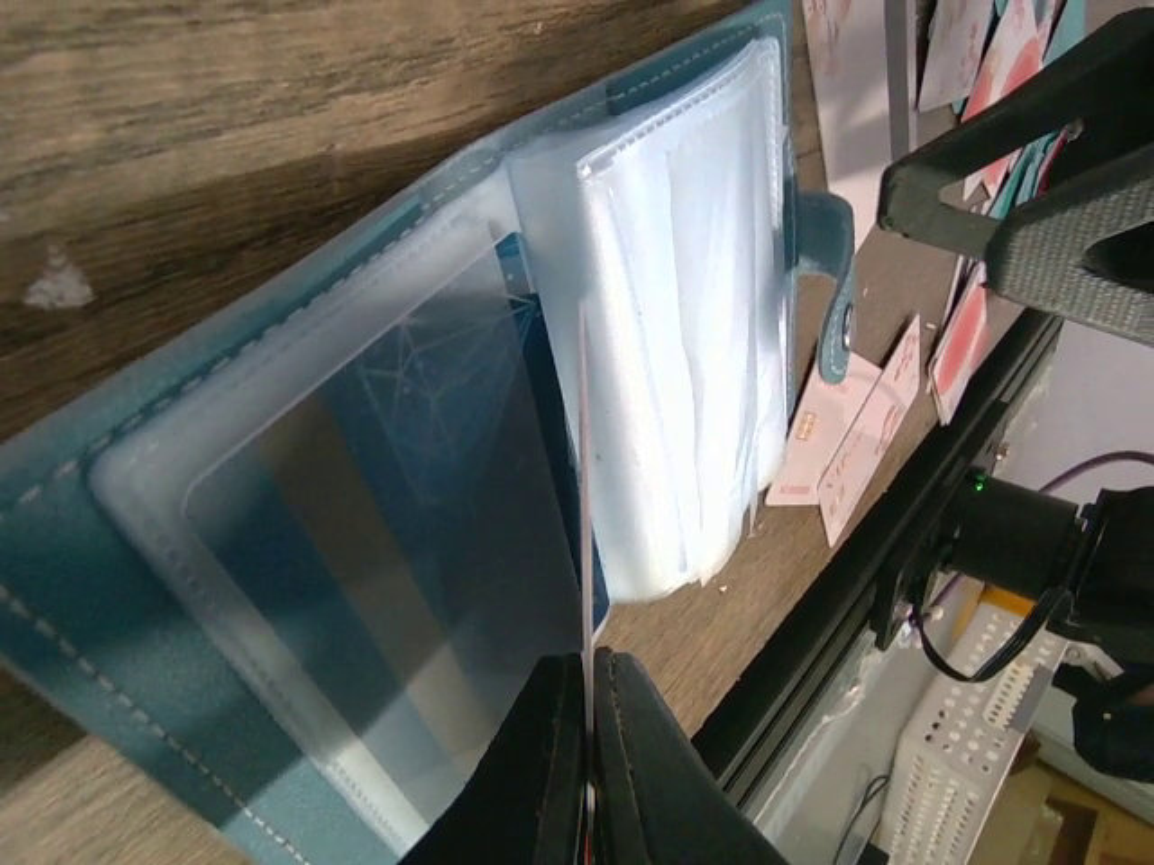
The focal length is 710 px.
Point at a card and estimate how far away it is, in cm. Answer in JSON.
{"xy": [826, 409], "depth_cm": 23.5}
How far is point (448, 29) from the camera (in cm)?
8.8
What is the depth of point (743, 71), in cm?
11.2
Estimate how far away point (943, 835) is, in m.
0.659
